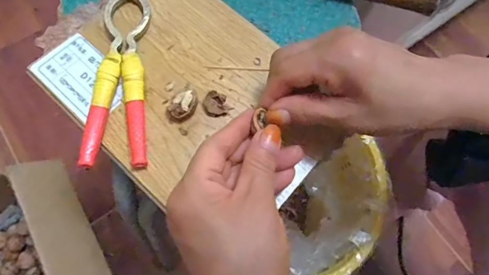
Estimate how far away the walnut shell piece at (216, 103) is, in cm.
31.1
